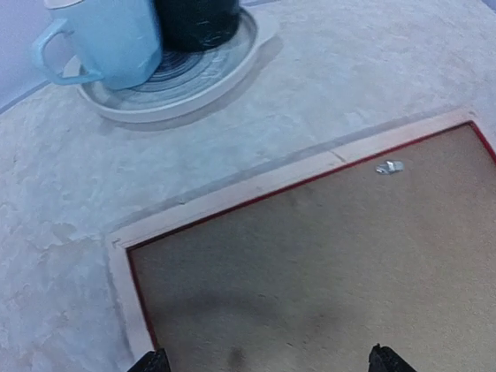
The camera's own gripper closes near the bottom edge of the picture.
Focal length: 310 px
Q: need to line up on the pale blue cup, how much each way
a) right 4.5 in / down 4.9 in
b) left 4.5 in / down 4.9 in
c) left 4.5 in / up 4.9 in
d) right 4.5 in / up 4.9 in
A: c
Q: What's the range from the camera to the pale blue cup?
a) 7.6 in
b) 22.7 in
c) 10.9 in
d) 15.7 in
A: a
